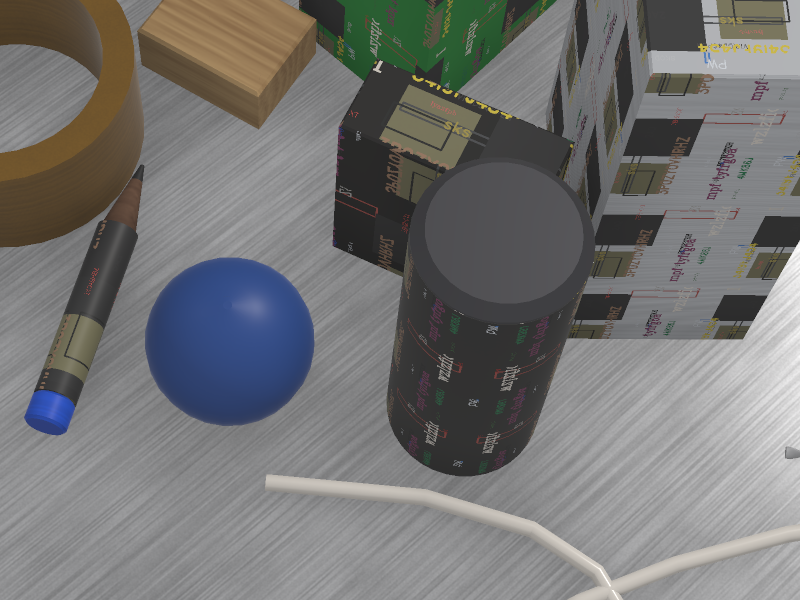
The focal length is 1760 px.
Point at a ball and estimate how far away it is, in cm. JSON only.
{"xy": [229, 341], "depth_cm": 56.3}
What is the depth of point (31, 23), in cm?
65.6
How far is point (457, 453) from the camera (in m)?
0.582
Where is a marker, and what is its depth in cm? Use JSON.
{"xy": [86, 314], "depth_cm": 60.7}
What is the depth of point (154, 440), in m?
0.605
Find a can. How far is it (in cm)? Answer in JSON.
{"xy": [485, 311], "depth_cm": 48.7}
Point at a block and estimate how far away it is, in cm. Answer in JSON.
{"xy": [230, 51], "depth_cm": 64.4}
